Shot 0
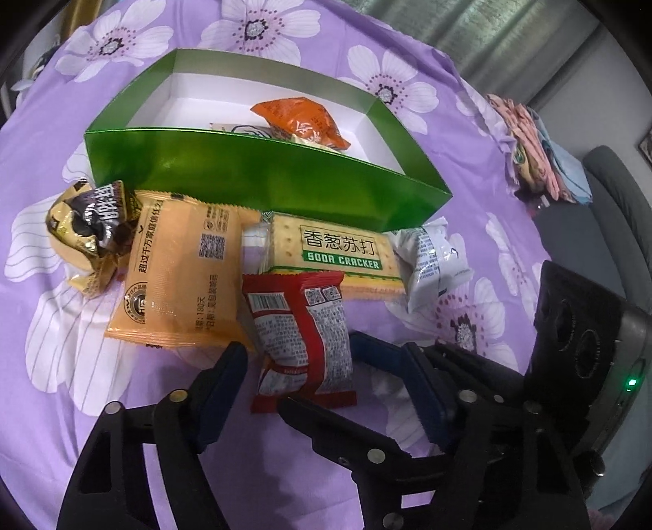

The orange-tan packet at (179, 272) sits 10.7 centimetres from the camera.
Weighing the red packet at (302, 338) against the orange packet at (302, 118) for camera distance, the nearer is the red packet.
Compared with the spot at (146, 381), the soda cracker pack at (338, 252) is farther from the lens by 7.5 centimetres.
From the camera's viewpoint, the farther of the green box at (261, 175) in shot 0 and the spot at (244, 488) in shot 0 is the green box at (261, 175) in shot 0.
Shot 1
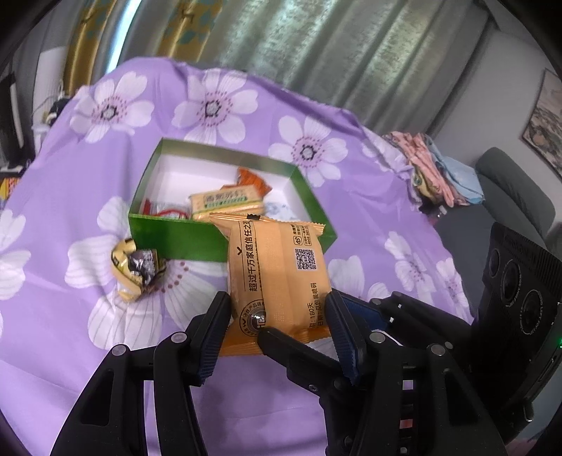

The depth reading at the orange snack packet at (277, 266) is 11.9 centimetres.
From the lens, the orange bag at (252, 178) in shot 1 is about 34.6 centimetres away.
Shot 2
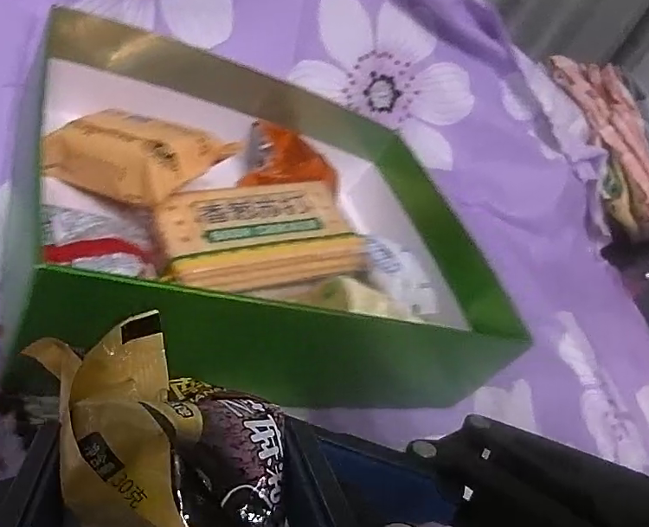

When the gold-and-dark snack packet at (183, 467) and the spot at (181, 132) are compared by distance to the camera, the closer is the gold-and-dark snack packet at (183, 467).
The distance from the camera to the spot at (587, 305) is 76.2 centimetres.
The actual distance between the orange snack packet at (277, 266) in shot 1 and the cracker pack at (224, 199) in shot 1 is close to 21.1 centimetres.
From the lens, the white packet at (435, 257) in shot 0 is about 18.2 centimetres away.
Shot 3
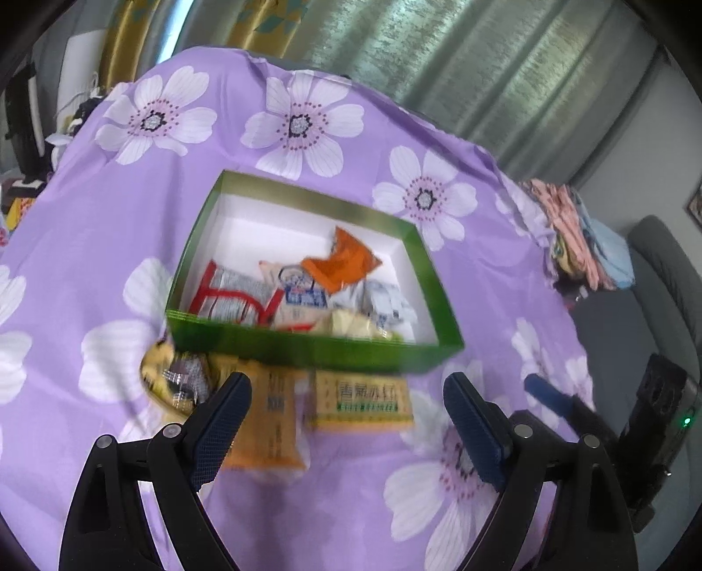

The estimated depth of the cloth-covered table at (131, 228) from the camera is 22.8 centimetres.
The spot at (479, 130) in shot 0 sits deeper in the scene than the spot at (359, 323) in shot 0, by 27.4 centimetres.
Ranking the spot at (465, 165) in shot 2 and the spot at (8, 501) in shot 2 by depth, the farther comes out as the spot at (465, 165) in shot 2.
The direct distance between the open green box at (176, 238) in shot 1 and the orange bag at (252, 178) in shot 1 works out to 17.4 centimetres.
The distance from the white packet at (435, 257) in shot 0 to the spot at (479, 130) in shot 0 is 52.2 centimetres.
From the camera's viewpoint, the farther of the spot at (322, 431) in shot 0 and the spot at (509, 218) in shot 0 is the spot at (509, 218) in shot 0.
